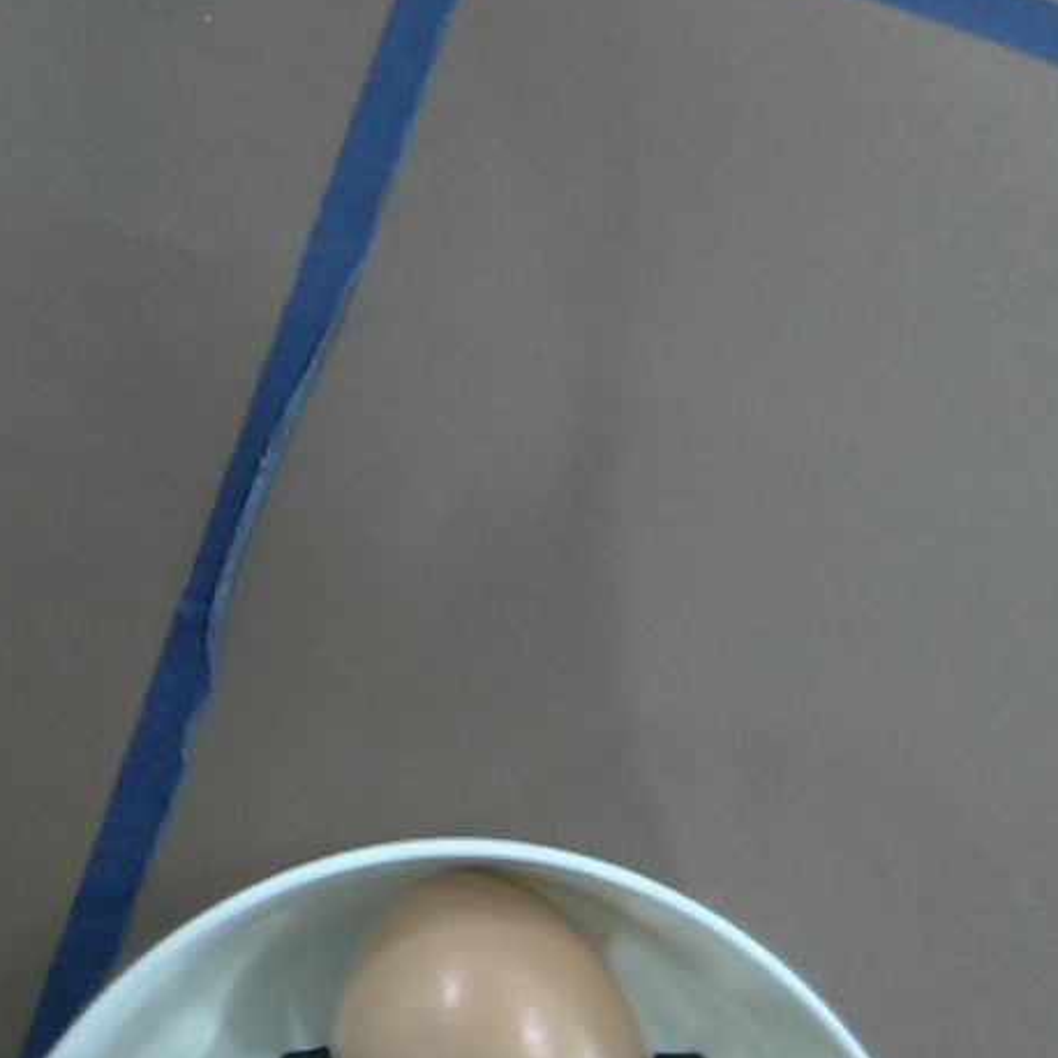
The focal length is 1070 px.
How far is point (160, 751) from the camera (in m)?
0.177
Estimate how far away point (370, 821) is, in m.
0.176
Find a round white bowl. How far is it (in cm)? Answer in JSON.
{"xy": [236, 989], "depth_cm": 17.1}
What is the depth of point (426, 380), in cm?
17.8
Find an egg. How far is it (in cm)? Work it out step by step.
Pixel: (477, 982)
Edges: (347, 974), (613, 974)
Apparent span = 613 − 347 = 266 px
True span ≈ 3.9 cm
Depth = focal length × true span / apparent span = 1070 × 3.9 / 266 = 15.7 cm
